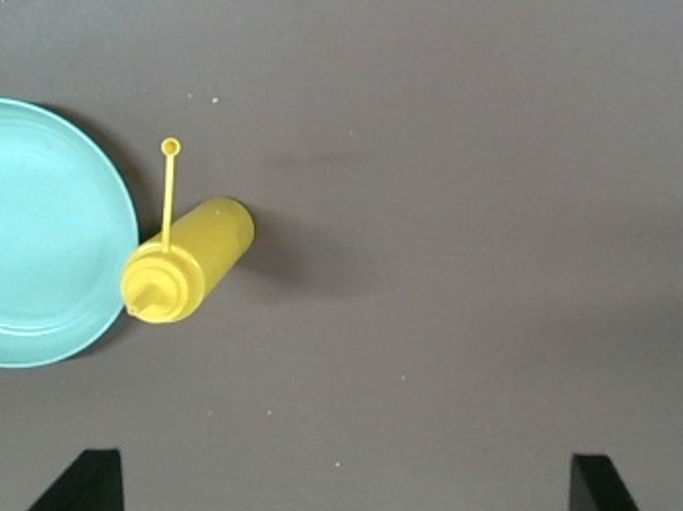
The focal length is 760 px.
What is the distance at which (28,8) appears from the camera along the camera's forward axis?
54.4cm

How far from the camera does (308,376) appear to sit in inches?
23.40

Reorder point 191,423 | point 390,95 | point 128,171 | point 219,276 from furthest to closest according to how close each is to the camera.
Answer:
point 191,423 → point 128,171 → point 390,95 → point 219,276

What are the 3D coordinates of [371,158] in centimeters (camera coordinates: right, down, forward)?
(2.2, -7.1, 54.6)

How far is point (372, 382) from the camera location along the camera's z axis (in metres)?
0.591

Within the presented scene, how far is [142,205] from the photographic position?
57.2 centimetres

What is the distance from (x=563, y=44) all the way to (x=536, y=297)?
0.609ft

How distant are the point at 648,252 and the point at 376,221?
0.200 meters

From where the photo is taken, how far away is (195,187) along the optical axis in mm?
565

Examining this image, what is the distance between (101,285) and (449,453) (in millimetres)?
292

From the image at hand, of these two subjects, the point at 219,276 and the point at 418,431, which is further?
the point at 418,431

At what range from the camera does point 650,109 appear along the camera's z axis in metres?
0.517

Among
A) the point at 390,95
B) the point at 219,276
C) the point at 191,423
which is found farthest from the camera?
the point at 191,423

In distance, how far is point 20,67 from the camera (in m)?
0.555

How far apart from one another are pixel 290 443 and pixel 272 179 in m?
0.208

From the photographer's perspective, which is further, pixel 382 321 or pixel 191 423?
pixel 191 423

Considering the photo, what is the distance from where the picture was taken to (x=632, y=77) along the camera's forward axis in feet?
1.682

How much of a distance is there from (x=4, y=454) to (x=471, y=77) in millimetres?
468

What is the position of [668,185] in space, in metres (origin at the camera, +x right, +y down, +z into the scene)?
(0.236, -0.050, 0.530)

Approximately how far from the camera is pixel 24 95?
0.560 m

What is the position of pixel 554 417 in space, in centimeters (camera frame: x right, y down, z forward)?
(16.3, 12.4, 58.3)

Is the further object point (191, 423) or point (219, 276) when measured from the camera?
point (191, 423)

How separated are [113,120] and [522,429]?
383 millimetres
